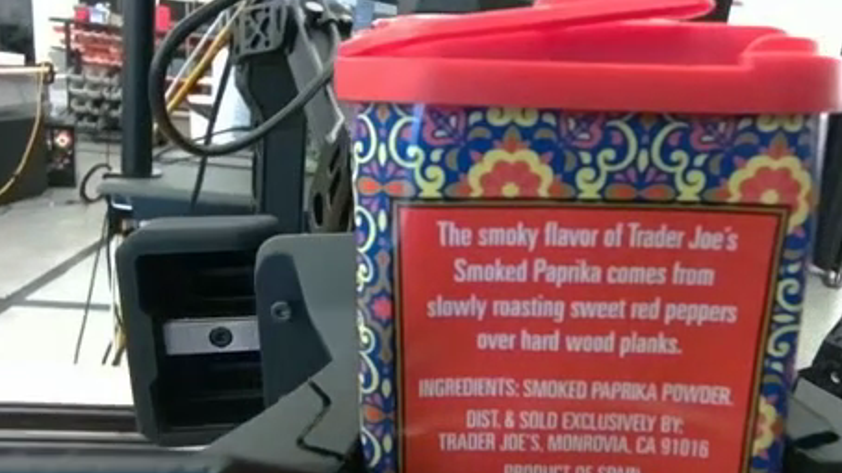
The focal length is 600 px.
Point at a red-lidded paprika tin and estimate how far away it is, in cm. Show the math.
Pixel: (585, 132)
Edge pixels: (360, 264), (803, 264)
Span in the image = 803 - 360 = 443 px
Real span ≈ 4.0 cm
Depth = focal length · real span / span in the image = 600 · 4.0 / 443 = 5.4 cm
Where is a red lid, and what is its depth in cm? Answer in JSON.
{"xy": [596, 51], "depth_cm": 5.4}
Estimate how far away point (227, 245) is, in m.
0.157
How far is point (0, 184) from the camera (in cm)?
399.7
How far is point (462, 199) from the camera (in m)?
0.053
